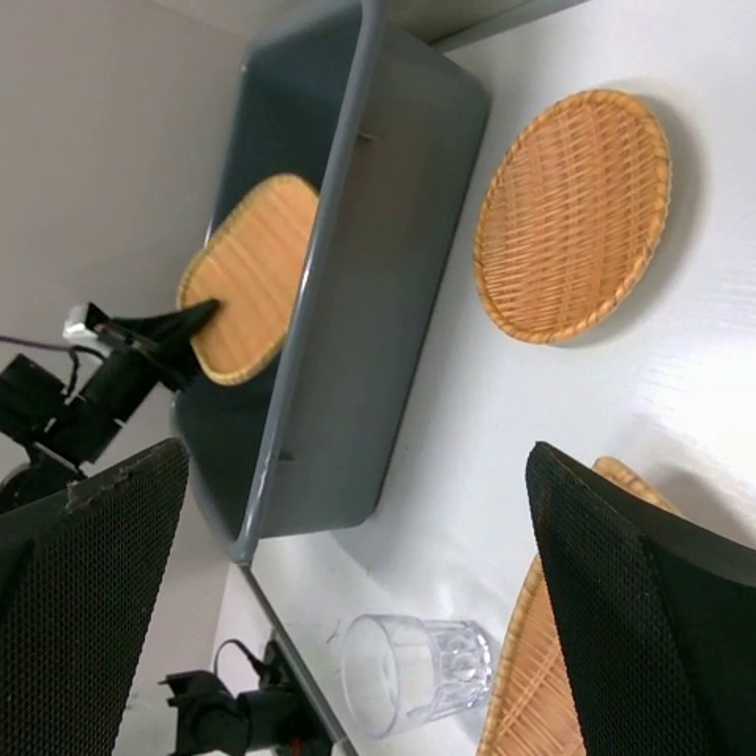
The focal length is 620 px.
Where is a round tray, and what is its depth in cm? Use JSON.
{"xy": [574, 216], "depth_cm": 43.8}
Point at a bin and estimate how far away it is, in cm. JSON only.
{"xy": [336, 252], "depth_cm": 49.4}
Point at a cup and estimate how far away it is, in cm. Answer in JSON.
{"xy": [411, 670], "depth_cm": 44.0}
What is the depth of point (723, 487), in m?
0.33
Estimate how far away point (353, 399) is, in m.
0.56
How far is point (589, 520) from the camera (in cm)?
10.3
